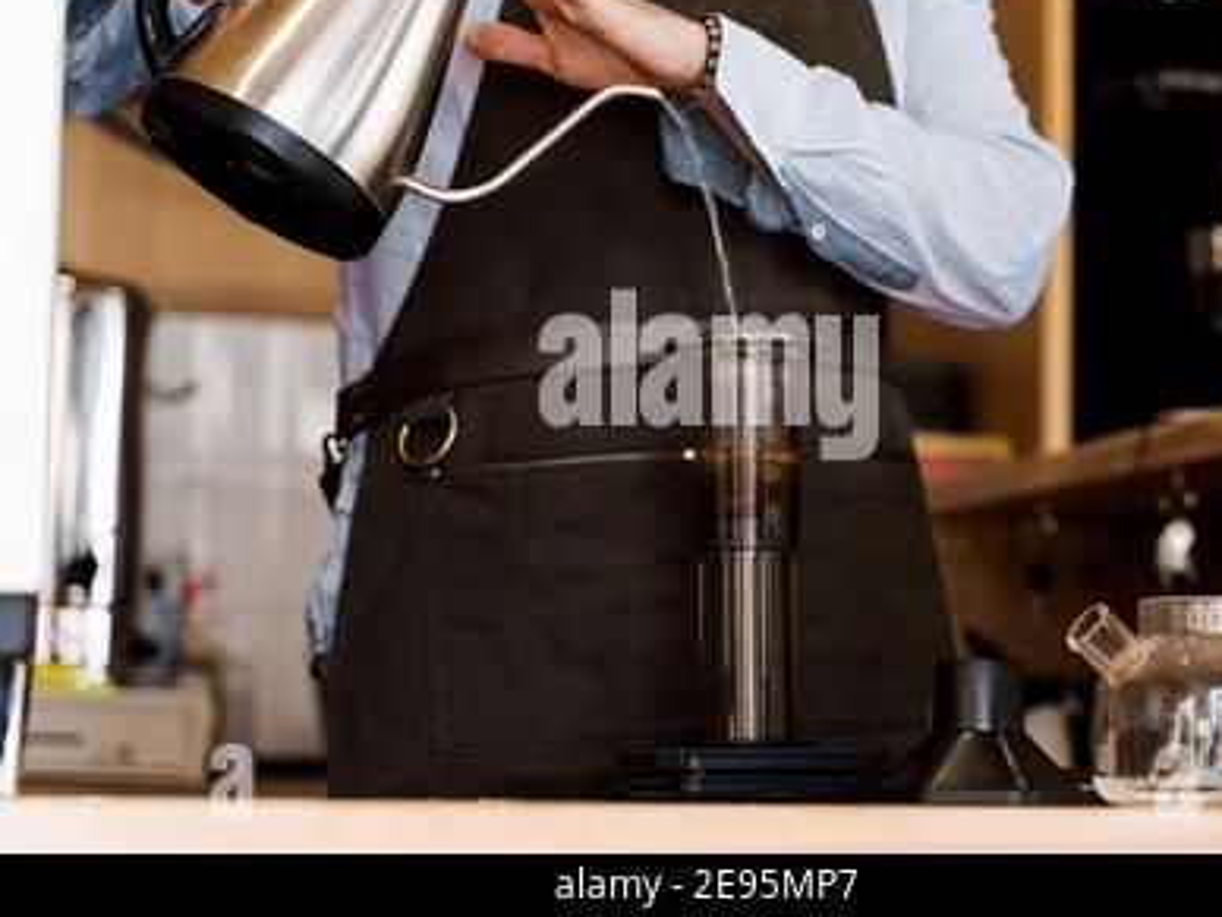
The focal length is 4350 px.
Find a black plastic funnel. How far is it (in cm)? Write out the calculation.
Pixel: (987, 742)
Edge pixels: (940, 663), (1025, 801)
Apparent size = sqrt((1025 - 940)^2 + (801 - 663)^2) = 162 px
True size: about 8.8 cm
Distance from the camera = focal length * true size / apparent size = 4350 * 8.8 / 162 = 236.3 cm
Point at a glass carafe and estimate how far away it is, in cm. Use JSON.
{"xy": [1217, 704], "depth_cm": 244.6}
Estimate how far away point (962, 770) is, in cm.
234.0
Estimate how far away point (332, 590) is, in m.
2.97
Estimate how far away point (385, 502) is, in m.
2.88
